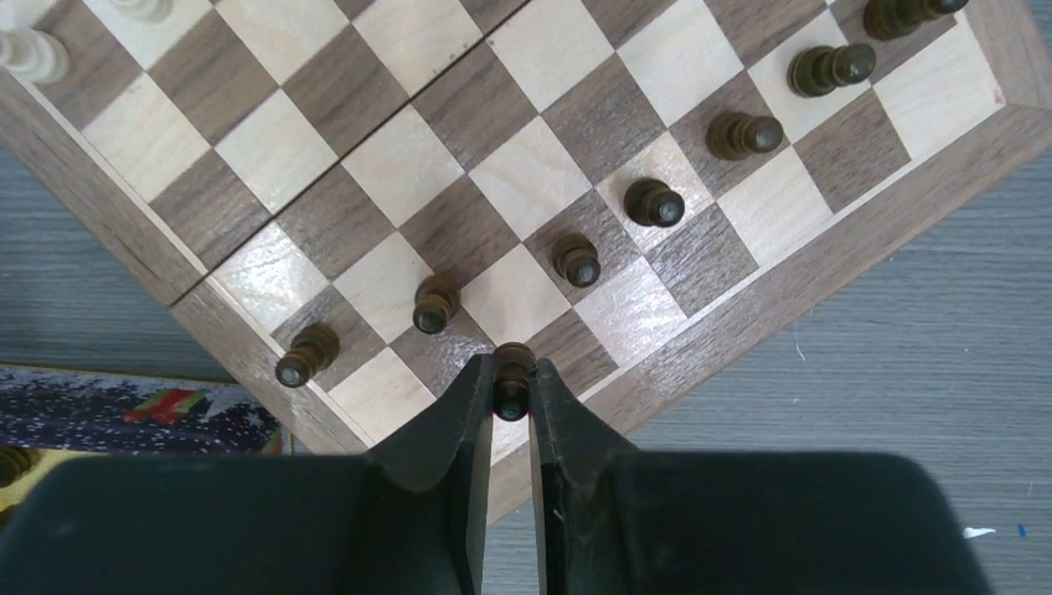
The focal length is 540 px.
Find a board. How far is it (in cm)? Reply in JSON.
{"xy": [312, 151], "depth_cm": 17.6}
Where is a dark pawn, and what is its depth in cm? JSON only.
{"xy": [826, 68], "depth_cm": 15.4}
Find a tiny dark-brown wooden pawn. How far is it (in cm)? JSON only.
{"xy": [436, 309], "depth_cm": 16.5}
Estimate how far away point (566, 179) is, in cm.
18.0
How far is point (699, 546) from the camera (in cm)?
3.0
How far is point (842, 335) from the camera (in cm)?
22.4
